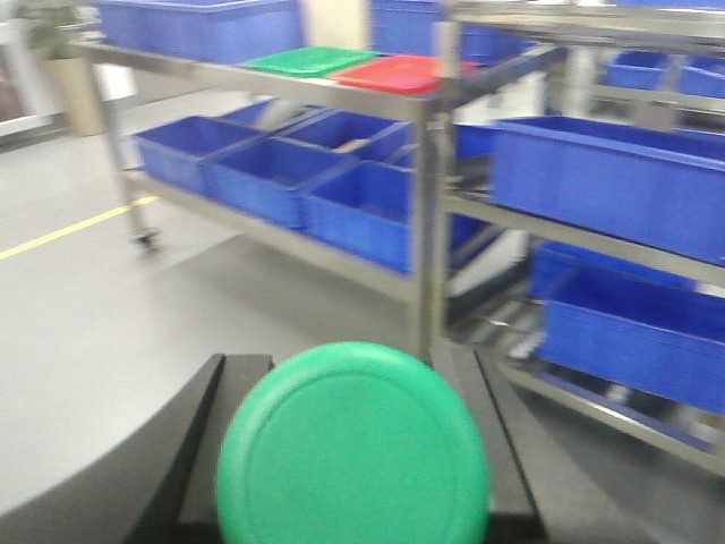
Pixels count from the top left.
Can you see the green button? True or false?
true
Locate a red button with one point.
red button not found
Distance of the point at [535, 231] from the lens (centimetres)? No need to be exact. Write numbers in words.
one hundred fourteen centimetres
